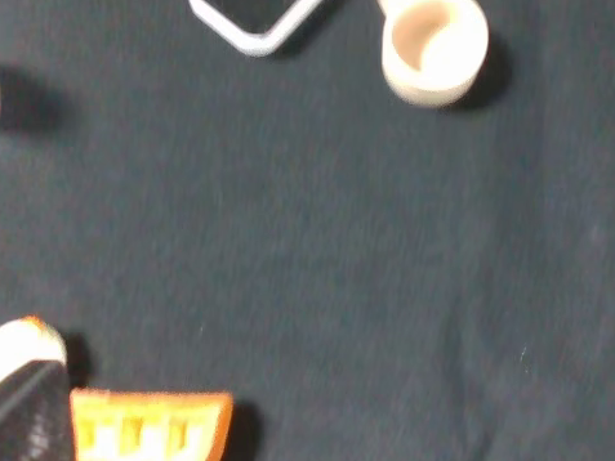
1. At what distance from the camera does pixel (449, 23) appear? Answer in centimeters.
43.3 cm
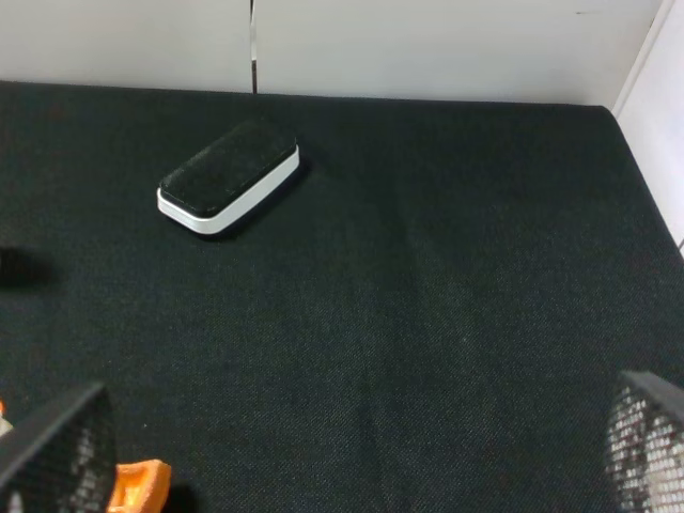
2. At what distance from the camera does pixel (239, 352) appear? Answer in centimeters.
44.1 cm
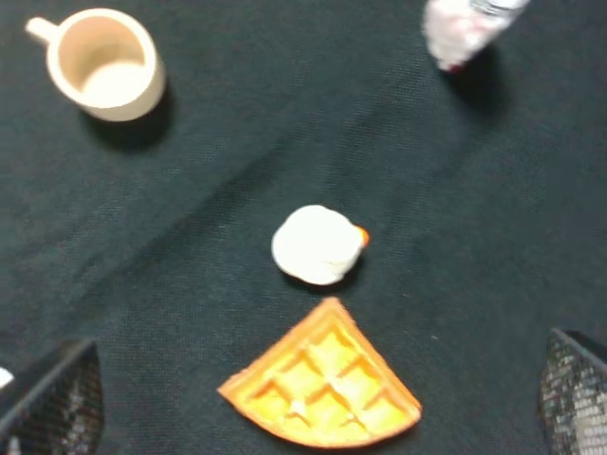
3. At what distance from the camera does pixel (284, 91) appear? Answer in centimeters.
36.8 cm
